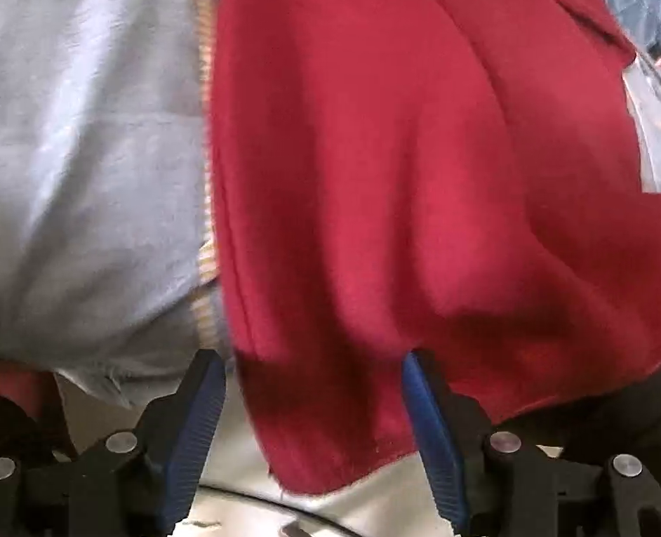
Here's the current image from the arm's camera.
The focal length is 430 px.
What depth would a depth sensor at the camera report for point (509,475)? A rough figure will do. 3 inches
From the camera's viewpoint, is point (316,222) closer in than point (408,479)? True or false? True
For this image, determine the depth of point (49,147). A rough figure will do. 4 inches
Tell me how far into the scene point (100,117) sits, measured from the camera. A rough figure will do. 4 inches
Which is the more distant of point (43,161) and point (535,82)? Point (535,82)
